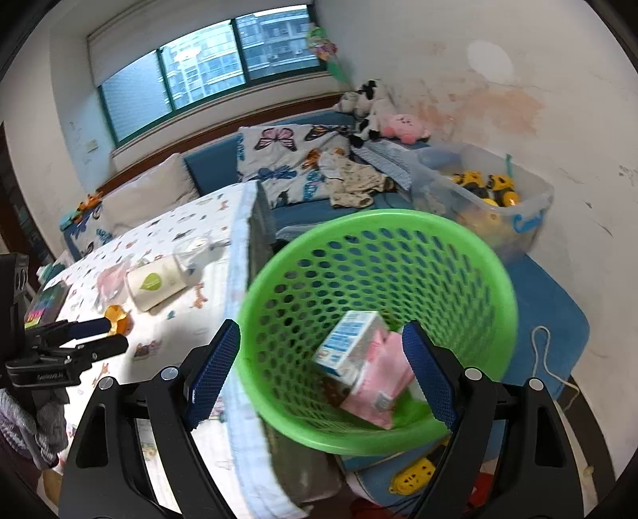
distance from camera to the crinkled pink wrapper @ (382,383) - 0.27 meters
pixel (311,77) rearward offset from the boxy milk carton @ (351,347) - 1.30 meters
pixel (464,352) vs the round perforated green plastic basket @ (495,279) farther - pixel (464,352)
distance from camera to pixel (198,315) - 0.28 meters
